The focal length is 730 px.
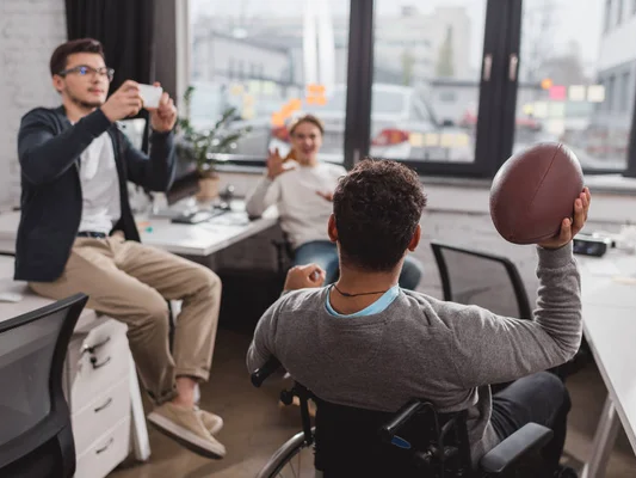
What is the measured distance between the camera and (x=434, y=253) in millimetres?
2326

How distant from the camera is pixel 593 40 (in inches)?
145

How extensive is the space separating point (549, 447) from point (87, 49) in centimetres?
193

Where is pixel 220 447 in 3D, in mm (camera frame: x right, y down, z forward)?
(-312, 664, 2319)

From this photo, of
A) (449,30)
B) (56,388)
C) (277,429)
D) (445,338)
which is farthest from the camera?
(449,30)

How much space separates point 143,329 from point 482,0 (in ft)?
8.26

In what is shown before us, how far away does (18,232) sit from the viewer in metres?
2.29

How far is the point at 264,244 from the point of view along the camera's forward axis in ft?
13.4

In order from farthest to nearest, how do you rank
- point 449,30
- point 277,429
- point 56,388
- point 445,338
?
point 449,30, point 277,429, point 56,388, point 445,338

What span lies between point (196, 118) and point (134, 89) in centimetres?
204

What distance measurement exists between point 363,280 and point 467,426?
345mm

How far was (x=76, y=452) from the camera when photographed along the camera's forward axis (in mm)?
2123

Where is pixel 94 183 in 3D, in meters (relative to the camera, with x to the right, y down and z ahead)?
(-0.78, -0.19, 2.53)

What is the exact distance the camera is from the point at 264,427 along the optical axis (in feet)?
8.96

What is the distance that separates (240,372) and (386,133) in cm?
158

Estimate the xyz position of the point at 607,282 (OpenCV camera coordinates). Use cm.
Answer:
(96, 14, 242)

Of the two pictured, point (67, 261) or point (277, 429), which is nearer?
point (67, 261)

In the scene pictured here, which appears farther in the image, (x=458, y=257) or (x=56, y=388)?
(x=458, y=257)

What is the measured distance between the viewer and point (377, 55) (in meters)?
3.96

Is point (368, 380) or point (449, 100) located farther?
point (449, 100)

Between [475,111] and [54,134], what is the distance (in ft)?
7.57

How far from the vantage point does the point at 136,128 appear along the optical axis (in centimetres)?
328

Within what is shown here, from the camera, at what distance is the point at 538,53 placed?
12.4 ft
